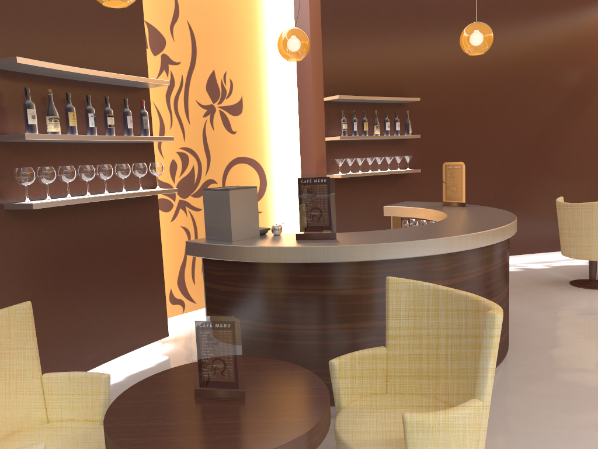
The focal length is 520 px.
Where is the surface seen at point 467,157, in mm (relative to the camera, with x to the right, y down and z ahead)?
(2280, -905, 7009)

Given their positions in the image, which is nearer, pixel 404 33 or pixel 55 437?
pixel 55 437

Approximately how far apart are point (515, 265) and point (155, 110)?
205 inches

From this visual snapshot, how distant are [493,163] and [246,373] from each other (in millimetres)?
5861

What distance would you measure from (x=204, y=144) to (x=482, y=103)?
382 cm

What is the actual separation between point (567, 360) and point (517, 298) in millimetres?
1733

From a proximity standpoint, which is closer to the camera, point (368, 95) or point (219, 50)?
point (219, 50)

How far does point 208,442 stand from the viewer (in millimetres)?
1744

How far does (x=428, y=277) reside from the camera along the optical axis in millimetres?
3175

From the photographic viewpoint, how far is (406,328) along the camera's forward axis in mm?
2507

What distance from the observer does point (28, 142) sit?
341 centimetres

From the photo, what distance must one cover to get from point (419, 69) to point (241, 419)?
18.6ft

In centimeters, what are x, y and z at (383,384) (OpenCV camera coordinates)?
(41, 78, 252)

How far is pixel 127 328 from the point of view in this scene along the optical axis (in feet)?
13.8

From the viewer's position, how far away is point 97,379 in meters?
2.34

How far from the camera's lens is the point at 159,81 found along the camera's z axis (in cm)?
409

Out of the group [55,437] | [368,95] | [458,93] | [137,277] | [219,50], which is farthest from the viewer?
[458,93]

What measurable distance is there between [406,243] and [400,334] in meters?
0.69

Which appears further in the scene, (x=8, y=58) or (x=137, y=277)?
(x=137, y=277)

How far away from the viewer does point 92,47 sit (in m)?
3.86

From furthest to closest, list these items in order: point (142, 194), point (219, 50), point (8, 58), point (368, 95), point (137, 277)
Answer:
1. point (368, 95)
2. point (219, 50)
3. point (137, 277)
4. point (142, 194)
5. point (8, 58)

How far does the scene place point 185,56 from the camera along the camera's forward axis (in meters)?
5.43

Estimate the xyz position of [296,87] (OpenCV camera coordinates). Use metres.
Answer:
(-0.03, -1.74, 6.59)
